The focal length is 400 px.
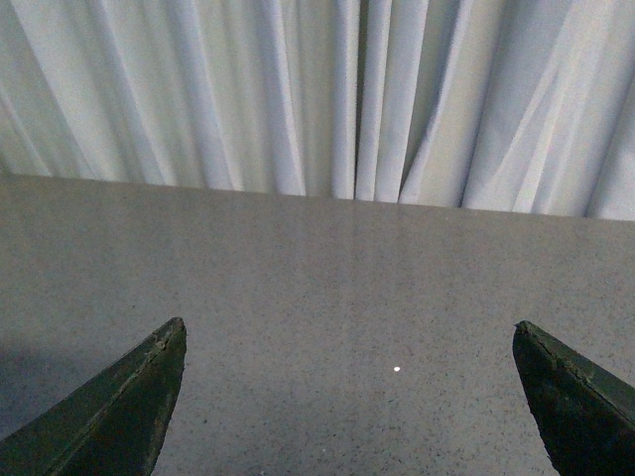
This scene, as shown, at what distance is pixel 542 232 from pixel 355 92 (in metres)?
0.34

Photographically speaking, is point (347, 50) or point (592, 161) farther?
point (592, 161)

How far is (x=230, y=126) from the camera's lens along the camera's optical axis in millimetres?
668

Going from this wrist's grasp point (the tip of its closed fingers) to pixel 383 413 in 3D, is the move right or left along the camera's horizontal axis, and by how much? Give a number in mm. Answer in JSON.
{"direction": "right", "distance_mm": 49}

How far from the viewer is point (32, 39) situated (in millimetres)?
631

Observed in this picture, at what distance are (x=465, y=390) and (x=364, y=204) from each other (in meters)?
0.38

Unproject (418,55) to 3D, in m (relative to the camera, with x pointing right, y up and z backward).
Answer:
(0.129, 0.242, -0.506)

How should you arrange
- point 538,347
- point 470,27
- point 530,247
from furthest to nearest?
point 530,247
point 470,27
point 538,347

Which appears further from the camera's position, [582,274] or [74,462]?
[582,274]

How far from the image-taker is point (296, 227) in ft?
2.03

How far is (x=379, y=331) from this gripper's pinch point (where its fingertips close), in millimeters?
336

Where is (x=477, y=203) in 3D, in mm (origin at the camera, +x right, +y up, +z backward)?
(253, 61, -622)

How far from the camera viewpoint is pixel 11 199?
729 mm

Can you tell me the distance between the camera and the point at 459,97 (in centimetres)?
54.8

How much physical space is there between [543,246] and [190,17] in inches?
23.56

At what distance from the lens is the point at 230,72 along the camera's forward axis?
0.62 meters

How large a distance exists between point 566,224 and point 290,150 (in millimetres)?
444

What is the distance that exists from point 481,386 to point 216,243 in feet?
1.30

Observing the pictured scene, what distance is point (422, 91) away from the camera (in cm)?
54.9

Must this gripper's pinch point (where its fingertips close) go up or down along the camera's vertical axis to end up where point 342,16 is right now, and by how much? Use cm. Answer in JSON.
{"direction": "up", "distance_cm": 31.5}

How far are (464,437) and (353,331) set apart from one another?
0.15m

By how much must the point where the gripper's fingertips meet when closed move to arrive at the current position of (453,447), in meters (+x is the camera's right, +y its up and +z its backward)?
(0.101, -0.141, -0.212)

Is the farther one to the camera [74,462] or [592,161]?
[592,161]

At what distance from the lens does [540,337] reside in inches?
3.53

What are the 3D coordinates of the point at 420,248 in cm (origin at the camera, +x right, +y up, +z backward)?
(14.4, -0.8, -55.4)

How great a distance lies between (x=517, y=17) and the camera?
0.47 metres

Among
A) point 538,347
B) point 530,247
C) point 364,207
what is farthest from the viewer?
point 364,207
